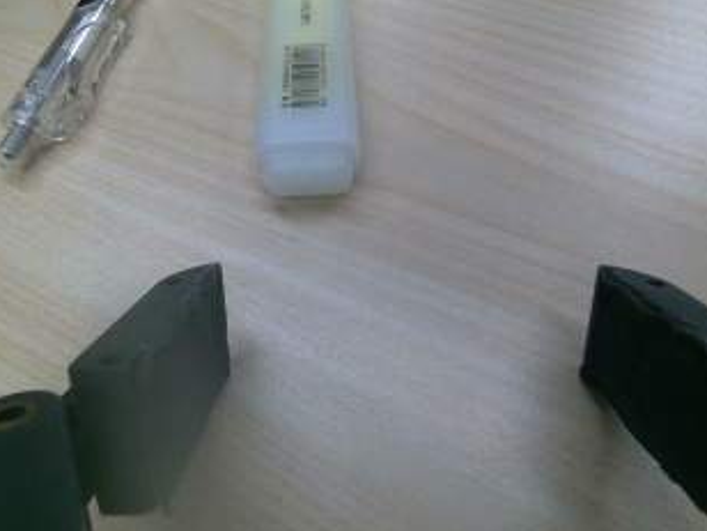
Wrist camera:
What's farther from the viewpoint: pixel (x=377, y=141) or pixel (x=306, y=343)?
pixel (x=377, y=141)
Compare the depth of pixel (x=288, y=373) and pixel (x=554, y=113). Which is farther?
pixel (x=554, y=113)
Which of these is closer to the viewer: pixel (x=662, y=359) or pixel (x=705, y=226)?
pixel (x=662, y=359)
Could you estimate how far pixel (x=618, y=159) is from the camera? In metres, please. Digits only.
0.129
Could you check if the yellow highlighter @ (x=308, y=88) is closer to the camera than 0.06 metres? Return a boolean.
false
